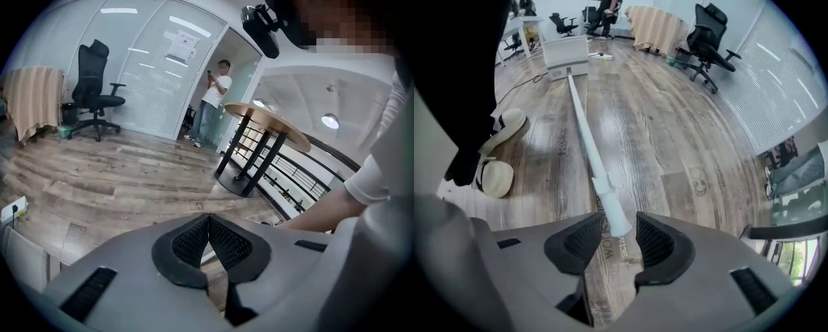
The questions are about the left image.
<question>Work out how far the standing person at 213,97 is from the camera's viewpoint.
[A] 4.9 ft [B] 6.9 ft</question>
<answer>[A] 4.9 ft</answer>
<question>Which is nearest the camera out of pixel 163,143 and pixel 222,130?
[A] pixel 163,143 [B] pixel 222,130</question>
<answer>[A] pixel 163,143</answer>
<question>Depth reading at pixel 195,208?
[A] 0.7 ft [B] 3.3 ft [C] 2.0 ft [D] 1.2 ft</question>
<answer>[C] 2.0 ft</answer>
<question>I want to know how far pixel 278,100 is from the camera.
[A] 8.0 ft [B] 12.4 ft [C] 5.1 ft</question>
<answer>[B] 12.4 ft</answer>
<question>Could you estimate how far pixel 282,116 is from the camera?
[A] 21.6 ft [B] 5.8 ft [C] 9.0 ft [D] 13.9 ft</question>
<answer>[D] 13.9 ft</answer>
